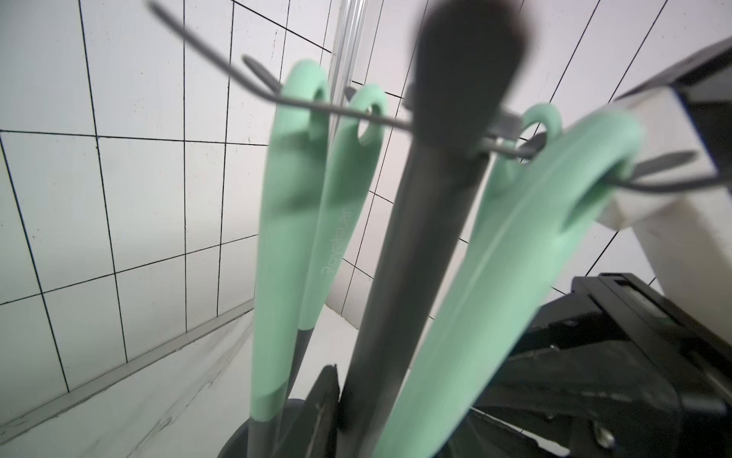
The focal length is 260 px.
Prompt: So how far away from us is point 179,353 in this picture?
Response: 37.9cm.

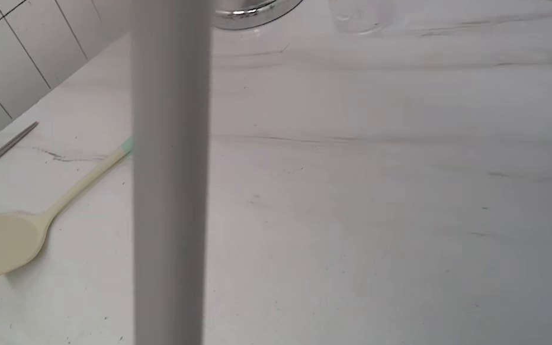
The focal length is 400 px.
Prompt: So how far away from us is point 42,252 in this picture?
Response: 36.0cm.

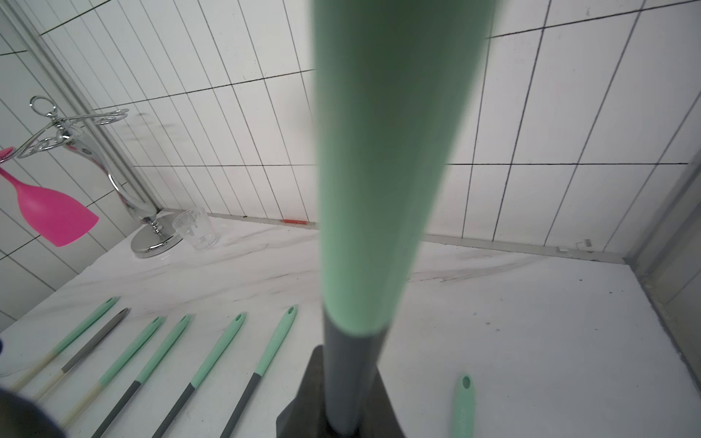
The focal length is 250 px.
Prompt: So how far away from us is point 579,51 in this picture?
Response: 27.6cm.

